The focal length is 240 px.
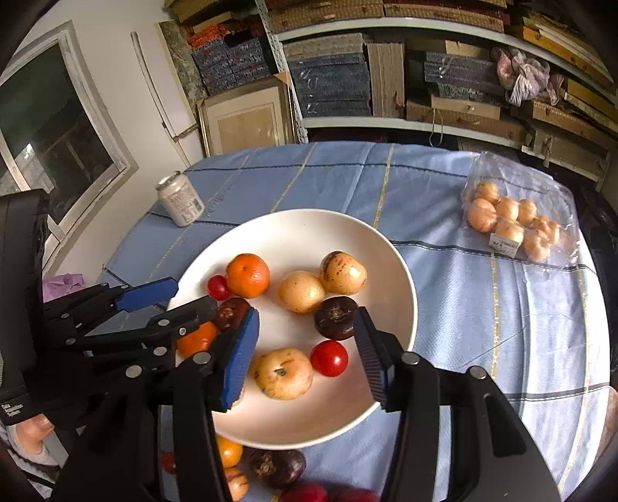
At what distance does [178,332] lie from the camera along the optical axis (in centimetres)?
12.2

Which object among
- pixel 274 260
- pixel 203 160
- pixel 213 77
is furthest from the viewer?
pixel 213 77

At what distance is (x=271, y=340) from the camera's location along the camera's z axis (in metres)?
0.221

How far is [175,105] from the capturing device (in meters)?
1.089

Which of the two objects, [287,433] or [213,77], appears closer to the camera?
[287,433]

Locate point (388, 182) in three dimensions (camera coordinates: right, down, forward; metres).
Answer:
(0.127, -0.110, 0.336)

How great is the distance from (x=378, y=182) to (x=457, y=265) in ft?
0.582

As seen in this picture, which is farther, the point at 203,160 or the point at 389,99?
the point at 389,99

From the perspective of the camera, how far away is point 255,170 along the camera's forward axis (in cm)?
45.9

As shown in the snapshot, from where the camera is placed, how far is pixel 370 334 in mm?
94

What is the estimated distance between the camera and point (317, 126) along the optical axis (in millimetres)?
1158

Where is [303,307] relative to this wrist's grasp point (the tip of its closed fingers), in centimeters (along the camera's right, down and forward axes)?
(-0.3, 1.2, 8.4)

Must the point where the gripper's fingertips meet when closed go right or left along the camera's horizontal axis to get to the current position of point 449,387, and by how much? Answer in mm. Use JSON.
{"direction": "right", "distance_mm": 50}

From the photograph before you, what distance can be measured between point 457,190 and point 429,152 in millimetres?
109

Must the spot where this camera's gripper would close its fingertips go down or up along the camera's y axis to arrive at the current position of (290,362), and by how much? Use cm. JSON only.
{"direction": "down", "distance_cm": 4.5}

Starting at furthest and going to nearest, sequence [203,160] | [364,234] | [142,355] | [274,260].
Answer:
[203,160] → [274,260] → [364,234] → [142,355]

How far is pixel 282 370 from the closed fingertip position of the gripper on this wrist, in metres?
0.062

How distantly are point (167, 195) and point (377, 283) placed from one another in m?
0.343

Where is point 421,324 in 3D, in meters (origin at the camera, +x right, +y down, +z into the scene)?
(0.109, 0.066, 0.198)

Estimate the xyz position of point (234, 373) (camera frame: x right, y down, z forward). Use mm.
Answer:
(-26, 44, 76)

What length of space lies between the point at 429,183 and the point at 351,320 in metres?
0.258

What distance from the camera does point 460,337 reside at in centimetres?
17.8

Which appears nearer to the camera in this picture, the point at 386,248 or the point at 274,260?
the point at 386,248

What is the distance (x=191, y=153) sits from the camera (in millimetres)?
1321

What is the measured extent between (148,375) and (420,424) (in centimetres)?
8.8

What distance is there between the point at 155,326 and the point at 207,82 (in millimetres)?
1658

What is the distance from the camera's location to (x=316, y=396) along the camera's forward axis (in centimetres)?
17.4
